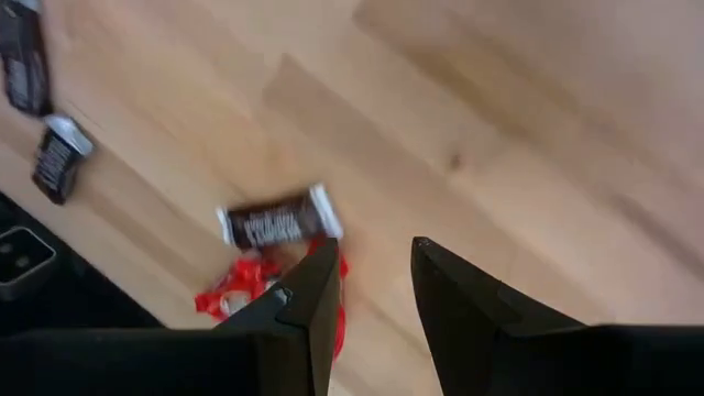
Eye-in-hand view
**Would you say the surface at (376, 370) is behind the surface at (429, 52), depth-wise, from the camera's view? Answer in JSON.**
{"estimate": true}

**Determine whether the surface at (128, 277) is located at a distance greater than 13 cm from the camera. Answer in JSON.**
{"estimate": true}

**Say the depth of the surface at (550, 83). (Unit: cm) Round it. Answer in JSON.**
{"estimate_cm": 13}

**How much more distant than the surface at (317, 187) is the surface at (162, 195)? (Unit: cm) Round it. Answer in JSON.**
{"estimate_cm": 5}

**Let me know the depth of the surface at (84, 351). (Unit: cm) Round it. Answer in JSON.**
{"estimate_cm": 3}

